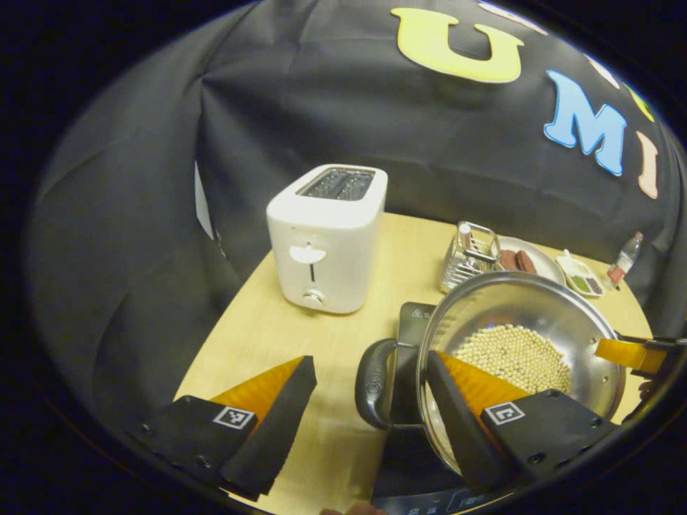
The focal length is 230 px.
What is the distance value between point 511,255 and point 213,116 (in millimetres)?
888

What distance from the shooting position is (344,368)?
0.876ft

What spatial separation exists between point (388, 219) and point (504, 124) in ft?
1.439

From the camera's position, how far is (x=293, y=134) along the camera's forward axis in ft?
1.652

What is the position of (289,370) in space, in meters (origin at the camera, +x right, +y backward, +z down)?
(-0.035, -0.122, 0.079)

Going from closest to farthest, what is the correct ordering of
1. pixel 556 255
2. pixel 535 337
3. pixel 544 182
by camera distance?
pixel 535 337, pixel 544 182, pixel 556 255

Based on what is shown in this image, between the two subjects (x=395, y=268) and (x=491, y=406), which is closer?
(x=491, y=406)

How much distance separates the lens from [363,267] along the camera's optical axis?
29.2cm

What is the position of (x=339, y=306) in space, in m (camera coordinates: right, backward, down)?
(-0.007, -0.327, 0.081)

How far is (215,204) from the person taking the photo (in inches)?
26.43

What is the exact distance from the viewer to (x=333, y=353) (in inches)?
11.28

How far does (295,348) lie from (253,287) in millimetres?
149

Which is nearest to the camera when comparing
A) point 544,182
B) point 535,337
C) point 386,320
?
point 535,337

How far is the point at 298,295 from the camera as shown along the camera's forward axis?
32.0 cm

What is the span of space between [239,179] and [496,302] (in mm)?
699

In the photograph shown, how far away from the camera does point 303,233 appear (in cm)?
25.0

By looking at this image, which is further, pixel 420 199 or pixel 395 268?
pixel 420 199

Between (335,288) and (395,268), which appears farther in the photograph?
(395,268)

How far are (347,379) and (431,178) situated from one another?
53.7 cm

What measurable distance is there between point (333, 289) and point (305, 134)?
45.8 centimetres

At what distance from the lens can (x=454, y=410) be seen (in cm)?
7.3

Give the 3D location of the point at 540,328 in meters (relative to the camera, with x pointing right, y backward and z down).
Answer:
(0.260, -0.205, 0.109)

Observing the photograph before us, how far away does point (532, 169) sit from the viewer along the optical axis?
1.357 ft
